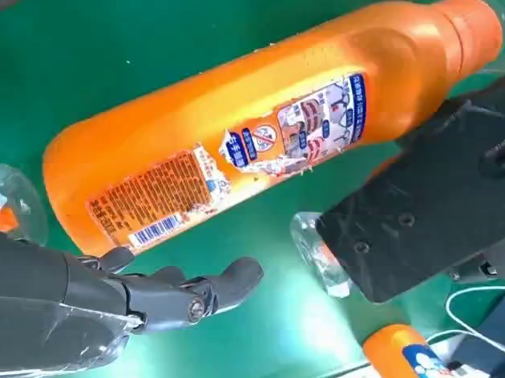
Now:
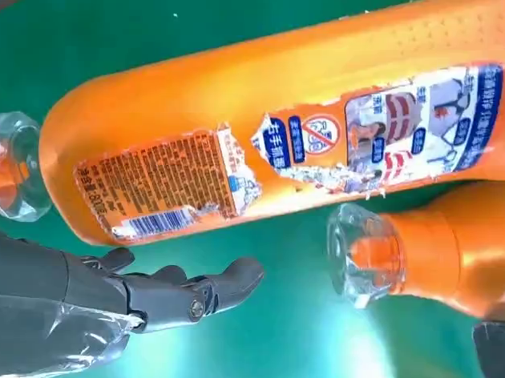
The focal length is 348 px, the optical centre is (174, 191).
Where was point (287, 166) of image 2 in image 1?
[246, 164]
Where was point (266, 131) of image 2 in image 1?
[228, 143]
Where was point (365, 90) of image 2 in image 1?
[287, 102]
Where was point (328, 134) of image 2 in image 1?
[269, 136]
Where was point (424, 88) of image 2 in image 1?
[322, 94]
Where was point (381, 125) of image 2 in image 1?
[302, 123]
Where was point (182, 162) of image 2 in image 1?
[171, 178]
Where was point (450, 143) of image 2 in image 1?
[344, 126]
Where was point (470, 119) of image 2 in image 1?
[352, 109]
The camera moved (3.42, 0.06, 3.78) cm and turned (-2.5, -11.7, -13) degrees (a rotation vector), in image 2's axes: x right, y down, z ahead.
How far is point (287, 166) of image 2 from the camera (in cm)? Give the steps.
In image 1: (246, 164)
Lens distortion: small
Without the rotation = (246, 164) rotated by (2.5, 11.7, 13) degrees = (331, 173)
Disparity in x = 331 - 287 = 44 px
Pixels from centre = 331 - 174 = 157 px
Depth = (focal length * move right - pixels from centre * move ahead) / disparity = (348 * 3.42 - 157 * 3.78) / 44 = (1190.16 - 593.46) / 44 = 596.7 / 44 = 13.6 cm
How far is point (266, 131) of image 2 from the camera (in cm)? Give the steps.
In image 1: (228, 143)
Lens distortion: small
Without the rotation = (228, 143) rotated by (2.5, 11.7, 13) degrees = (316, 147)
Disparity in x = 316 - 266 = 50 px
Pixels from centre = 316 - 174 = 142 px
Depth = (focal length * move right - pixels from centre * move ahead) / disparity = (348 * 3.42 - 142 * 3.78) / 50 = (1190.16 - 536.76) / 50 = 653.4 / 50 = 13.1 cm
